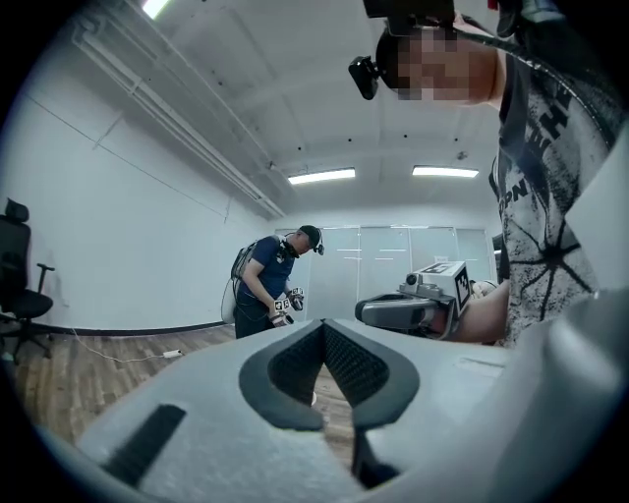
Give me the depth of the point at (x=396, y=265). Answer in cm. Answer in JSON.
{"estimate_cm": 284.7}

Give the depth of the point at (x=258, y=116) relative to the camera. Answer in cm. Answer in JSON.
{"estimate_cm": 206.5}

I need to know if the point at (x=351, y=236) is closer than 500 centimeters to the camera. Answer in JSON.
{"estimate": true}

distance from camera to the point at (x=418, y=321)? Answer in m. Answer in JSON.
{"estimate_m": 0.136}

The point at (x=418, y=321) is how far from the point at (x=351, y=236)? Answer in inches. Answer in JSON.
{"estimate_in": 128.9}

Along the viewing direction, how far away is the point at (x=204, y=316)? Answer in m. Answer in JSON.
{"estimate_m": 2.284}

